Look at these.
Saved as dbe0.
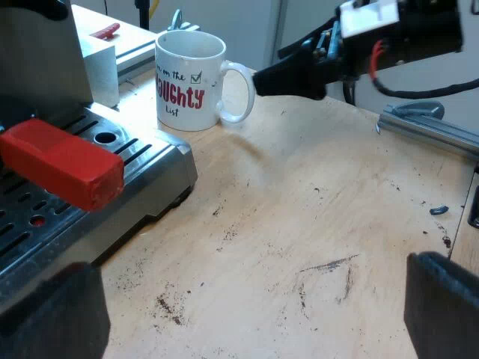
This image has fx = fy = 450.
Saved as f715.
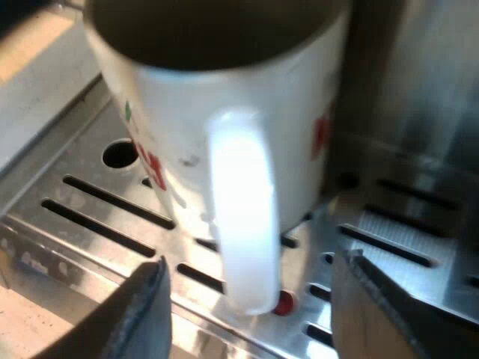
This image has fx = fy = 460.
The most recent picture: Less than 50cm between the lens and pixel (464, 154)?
Yep
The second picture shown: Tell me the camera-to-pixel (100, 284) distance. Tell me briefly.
About 20.4cm.
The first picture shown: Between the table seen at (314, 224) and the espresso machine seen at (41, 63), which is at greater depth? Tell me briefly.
It would be the table.
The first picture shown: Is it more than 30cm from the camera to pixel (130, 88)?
Yep
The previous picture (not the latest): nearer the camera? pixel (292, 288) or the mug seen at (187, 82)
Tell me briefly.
Looks like pixel (292, 288).
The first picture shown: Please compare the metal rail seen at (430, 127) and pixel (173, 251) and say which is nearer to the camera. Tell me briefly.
Pixel (173, 251) is in front.
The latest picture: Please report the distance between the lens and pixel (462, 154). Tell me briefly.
Depth: 21.4cm.
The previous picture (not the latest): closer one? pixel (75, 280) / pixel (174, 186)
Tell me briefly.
Going with pixel (75, 280).
